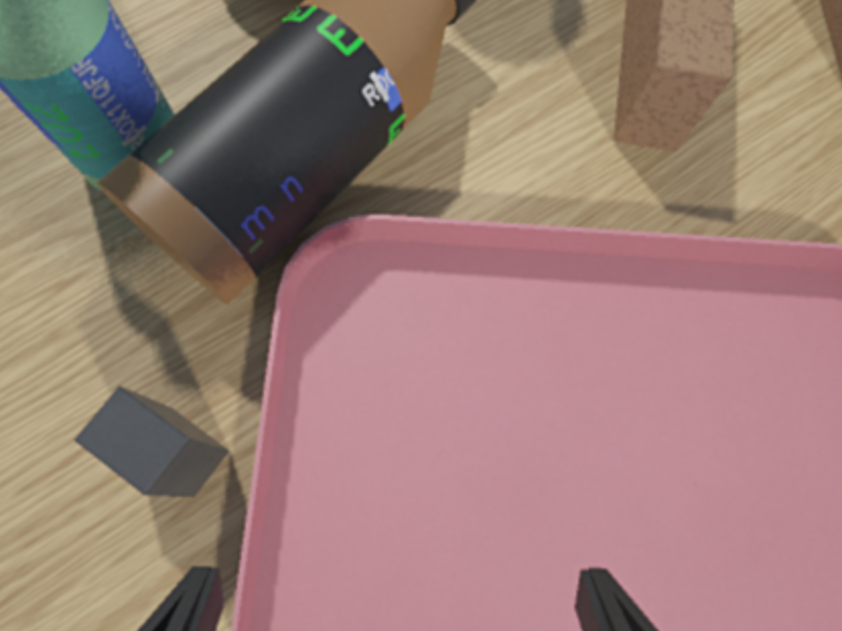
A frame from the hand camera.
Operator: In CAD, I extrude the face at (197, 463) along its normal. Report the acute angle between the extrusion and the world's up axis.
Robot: 90 deg
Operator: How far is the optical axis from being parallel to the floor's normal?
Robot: 17 deg
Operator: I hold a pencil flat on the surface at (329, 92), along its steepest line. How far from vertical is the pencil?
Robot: 59 deg
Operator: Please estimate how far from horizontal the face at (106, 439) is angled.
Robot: 0 deg
